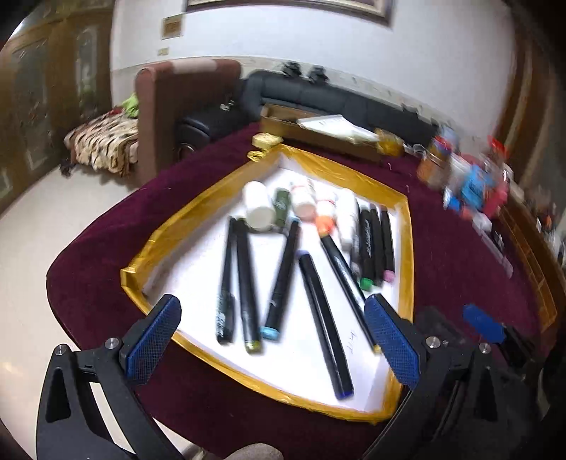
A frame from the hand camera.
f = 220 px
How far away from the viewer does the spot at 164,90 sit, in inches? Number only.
37

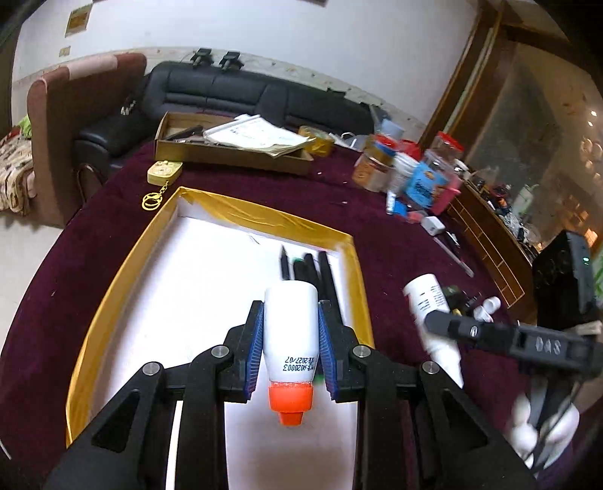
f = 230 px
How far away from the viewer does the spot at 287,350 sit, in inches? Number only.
4

